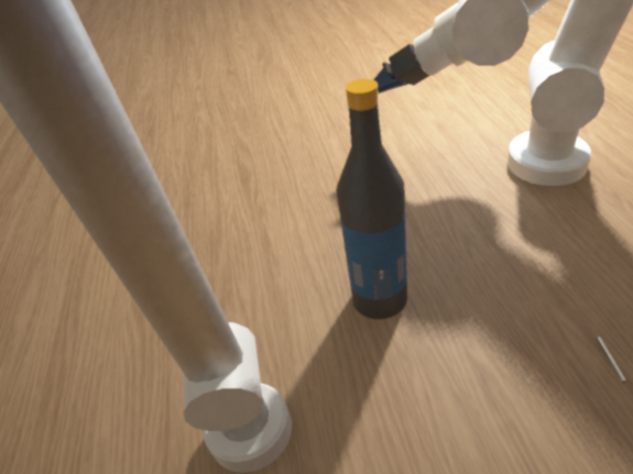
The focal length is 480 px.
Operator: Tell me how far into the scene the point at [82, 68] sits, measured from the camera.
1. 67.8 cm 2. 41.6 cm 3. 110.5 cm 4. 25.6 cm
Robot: 4
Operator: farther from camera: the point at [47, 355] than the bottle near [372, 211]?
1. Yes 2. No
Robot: 1
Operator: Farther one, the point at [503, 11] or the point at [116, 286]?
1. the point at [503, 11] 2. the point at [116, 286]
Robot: 2
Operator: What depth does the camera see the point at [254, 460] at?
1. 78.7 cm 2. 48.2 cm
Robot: 2
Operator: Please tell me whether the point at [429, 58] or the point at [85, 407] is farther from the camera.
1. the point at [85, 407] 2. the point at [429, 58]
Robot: 2
